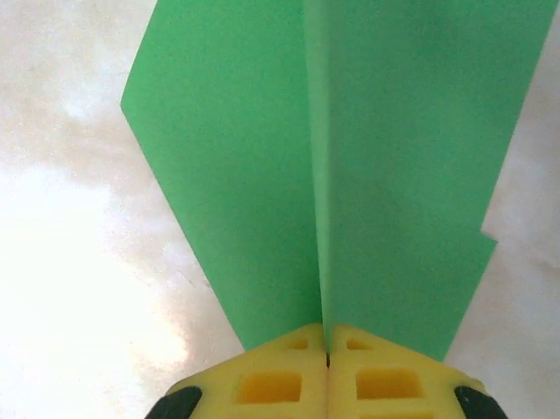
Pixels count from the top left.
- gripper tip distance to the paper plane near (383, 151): 2.0 inches
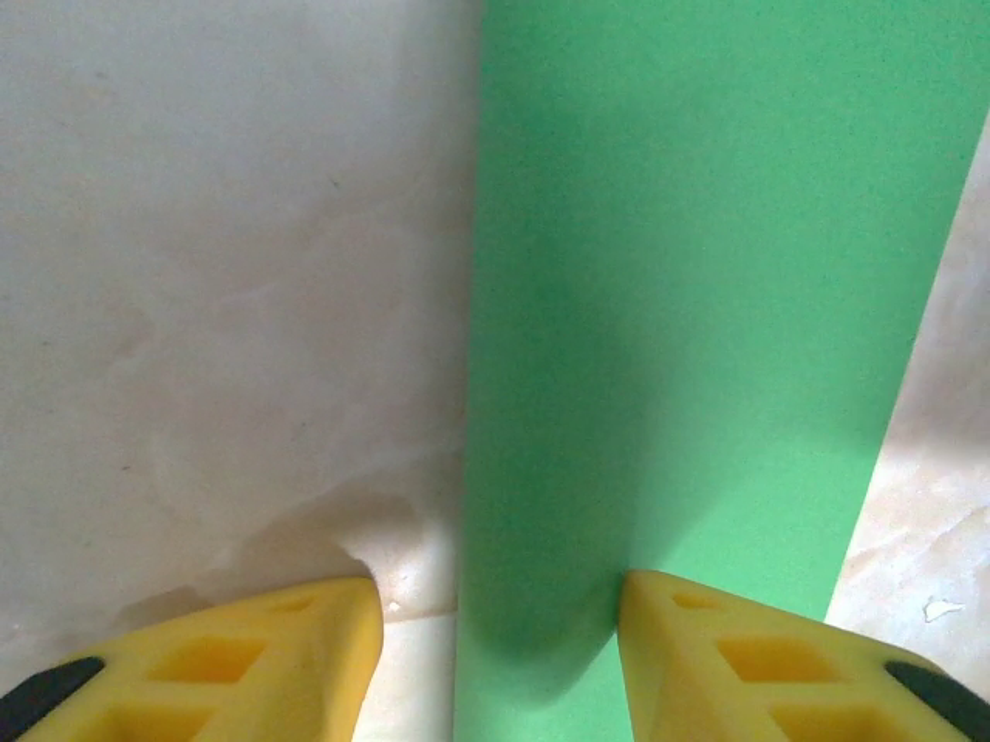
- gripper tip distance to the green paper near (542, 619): 0.5 inches
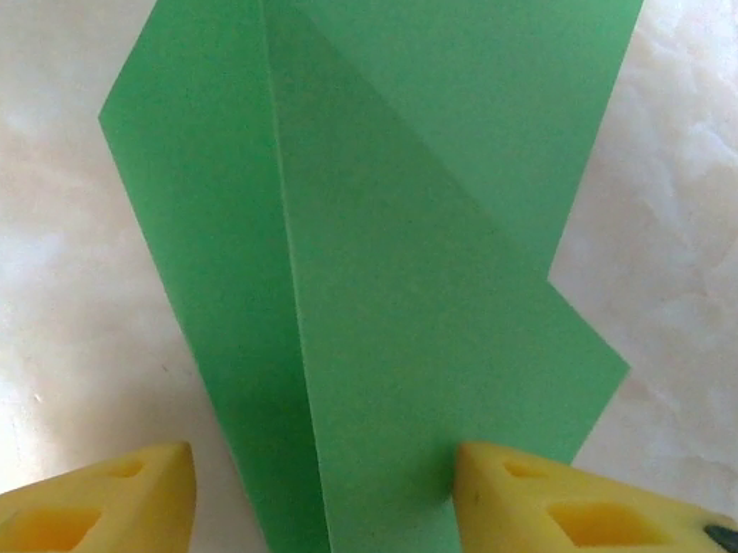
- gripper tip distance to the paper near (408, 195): 2.2 inches
